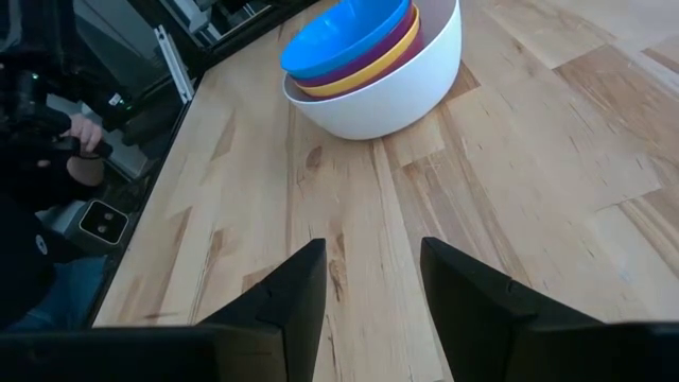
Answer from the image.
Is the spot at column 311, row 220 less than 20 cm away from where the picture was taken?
No.
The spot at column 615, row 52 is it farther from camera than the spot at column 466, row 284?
Yes.
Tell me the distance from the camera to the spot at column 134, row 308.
31.4 cm.
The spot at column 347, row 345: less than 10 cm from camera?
No.
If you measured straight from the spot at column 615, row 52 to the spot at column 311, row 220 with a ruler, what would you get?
24.2 cm.
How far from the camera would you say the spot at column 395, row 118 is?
25.1 cm.
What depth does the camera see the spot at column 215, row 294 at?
27.3 cm.
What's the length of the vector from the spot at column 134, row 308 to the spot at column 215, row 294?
10.3 cm.
